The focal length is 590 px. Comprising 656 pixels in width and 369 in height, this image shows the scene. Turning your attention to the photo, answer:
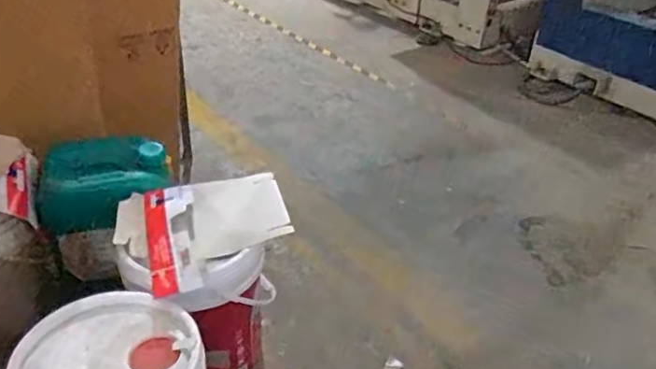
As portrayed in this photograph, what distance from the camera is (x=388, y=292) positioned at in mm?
1952

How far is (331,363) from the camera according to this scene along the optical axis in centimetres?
171.3

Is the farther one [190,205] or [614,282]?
[614,282]

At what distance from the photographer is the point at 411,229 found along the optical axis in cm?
226.5

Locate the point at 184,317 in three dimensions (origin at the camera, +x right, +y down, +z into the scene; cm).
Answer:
(-25.9, 23.9, 105.5)

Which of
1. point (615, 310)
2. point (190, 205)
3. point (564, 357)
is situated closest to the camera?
point (190, 205)

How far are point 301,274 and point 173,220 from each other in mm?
832

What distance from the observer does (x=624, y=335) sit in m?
1.88

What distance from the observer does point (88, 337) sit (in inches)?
39.66

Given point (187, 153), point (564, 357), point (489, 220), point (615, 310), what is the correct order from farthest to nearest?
point (187, 153)
point (489, 220)
point (615, 310)
point (564, 357)

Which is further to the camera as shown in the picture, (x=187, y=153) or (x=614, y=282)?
(x=187, y=153)

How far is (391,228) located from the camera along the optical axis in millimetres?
2267

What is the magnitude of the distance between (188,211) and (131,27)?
3.141ft

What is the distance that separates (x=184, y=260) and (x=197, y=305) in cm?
9.3

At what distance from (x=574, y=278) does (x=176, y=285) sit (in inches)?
56.50

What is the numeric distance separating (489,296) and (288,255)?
692 millimetres

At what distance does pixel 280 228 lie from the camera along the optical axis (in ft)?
3.99

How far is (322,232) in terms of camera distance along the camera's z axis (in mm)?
2205

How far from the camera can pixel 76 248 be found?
4.526ft

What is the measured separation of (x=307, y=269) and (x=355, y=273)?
165mm

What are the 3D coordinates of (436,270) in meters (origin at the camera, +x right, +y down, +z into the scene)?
(0.381, 0.302, 2.061)

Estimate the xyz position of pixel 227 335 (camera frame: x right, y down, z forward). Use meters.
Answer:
(-0.221, 0.331, 1.283)

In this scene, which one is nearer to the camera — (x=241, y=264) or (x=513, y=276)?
(x=241, y=264)
